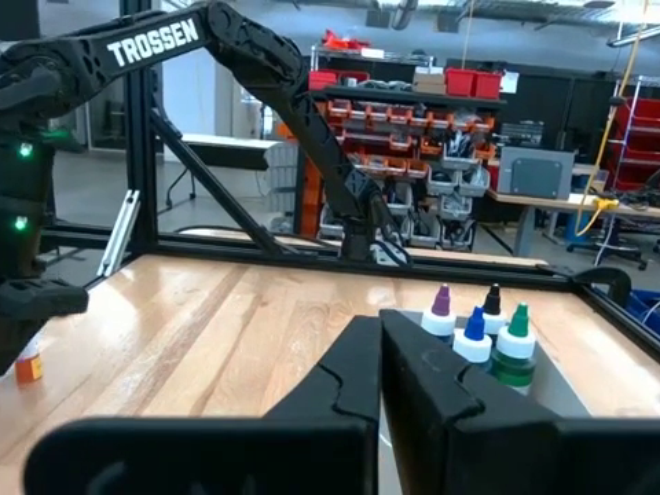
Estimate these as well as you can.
Q1. If you measured from the camera, would the point at (385, 117) or the point at (246, 356) be closer?
A1. The point at (246, 356).

Q2. What depth would a depth sensor at the camera report for the point at (429, 98)? Roughly is fine.
A2. 7 feet.

Q3. If I'm looking through this camera, how far away is the point at (326, 312)? Roughly is fine.
A3. 2 feet.

Q4. Tell me the distance from the viewpoint to the point at (385, 470). Roughly is fine.
A4. 1 foot.

Q5. Tell me the distance from the viewpoint to the point at (447, 98). Roughly is fine.
A5. 7 feet.

Q6. Give me the range from the camera to the point at (622, 205). Roughly is fine.
A6. 7 feet.

